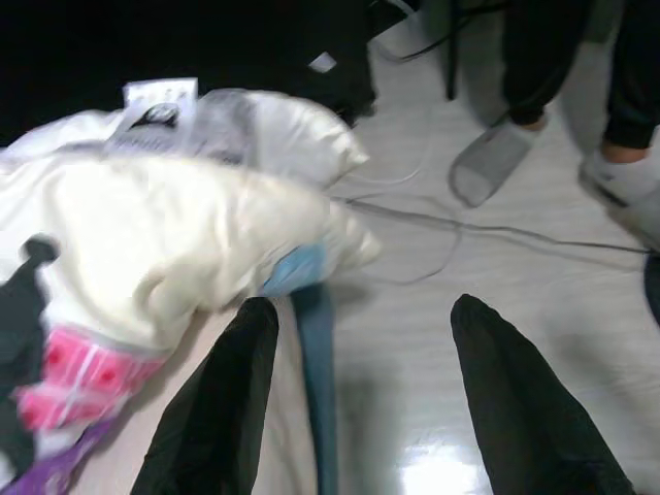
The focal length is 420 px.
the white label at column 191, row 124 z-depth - 33.3 centimetres
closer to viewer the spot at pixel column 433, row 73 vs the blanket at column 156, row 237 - the blanket at column 156, row 237
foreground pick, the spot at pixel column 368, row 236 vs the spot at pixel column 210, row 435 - the spot at pixel column 210, row 435
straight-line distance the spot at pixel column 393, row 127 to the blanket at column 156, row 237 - 79.4 centimetres
